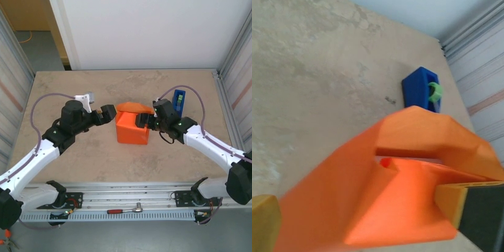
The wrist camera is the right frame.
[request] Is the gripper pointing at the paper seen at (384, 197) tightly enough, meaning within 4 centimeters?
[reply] no
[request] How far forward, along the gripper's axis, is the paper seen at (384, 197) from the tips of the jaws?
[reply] about 7 centimeters
